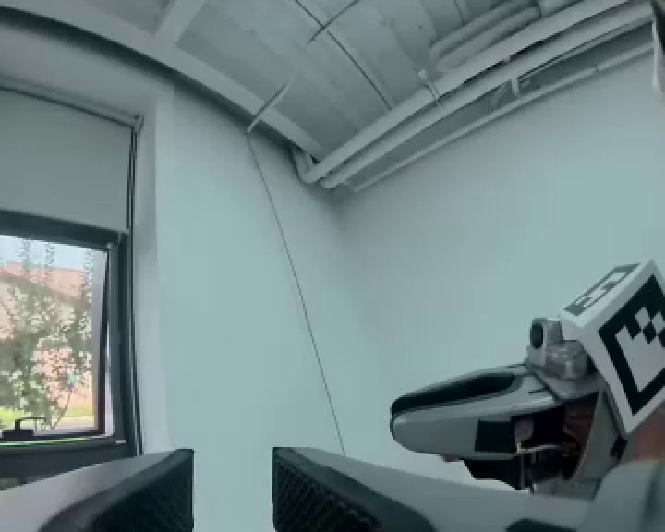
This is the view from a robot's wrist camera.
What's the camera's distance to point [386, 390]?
183.4 centimeters, roughly.
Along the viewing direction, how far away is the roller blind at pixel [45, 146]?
I'd say 69.8 centimeters.
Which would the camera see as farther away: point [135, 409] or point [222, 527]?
Point [135, 409] is deeper.
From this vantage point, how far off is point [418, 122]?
I'd estimate 192.7 centimeters.
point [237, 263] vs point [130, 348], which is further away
Point [237, 263], it's more distant.
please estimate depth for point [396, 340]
Estimated at 191.2 centimeters.
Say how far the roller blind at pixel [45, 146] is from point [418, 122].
The distance is about 213.6 centimeters.
